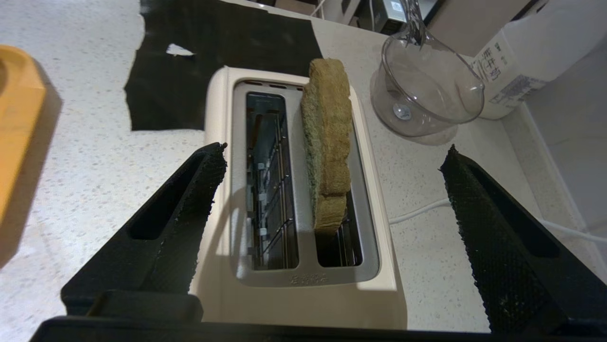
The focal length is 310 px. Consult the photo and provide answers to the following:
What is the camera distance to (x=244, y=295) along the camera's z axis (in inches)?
6.26

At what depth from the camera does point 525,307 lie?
0.075 meters

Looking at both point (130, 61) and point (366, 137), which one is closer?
point (366, 137)

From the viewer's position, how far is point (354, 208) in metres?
0.208

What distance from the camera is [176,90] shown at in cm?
40.1

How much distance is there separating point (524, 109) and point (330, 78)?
562mm

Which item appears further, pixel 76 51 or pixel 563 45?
pixel 563 45

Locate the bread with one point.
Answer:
(327, 138)

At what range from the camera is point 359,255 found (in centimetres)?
19.4

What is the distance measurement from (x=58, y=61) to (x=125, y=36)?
0.291 feet

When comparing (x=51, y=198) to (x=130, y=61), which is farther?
(x=130, y=61)

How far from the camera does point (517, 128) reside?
1.858 feet

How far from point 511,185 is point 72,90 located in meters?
0.667

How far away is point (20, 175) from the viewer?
0.302 metres

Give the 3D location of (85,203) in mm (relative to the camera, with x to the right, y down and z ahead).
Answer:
(-225, 33, 309)

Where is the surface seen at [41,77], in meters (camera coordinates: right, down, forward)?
(-0.310, -0.110, 0.355)

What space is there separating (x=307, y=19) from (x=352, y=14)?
109.8 centimetres

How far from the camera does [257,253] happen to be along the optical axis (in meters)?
0.179

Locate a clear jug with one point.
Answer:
(422, 90)
